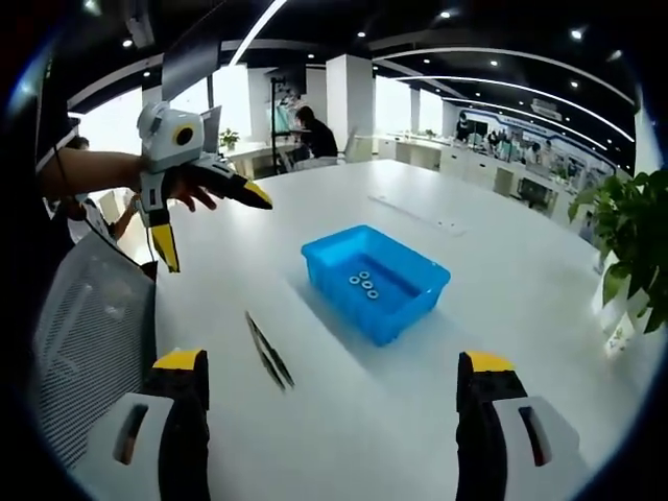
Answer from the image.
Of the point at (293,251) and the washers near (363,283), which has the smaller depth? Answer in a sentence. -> Weighing the point at (293,251) against the washers near (363,283) for camera distance, the nearer is the washers near (363,283).
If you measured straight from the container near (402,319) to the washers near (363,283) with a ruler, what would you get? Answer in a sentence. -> As the crow flies, the container near (402,319) to the washers near (363,283) is 103 millimetres.
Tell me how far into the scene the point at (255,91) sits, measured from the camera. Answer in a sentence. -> Looking through the camera, the point at (255,91) is about 2791 millimetres away.
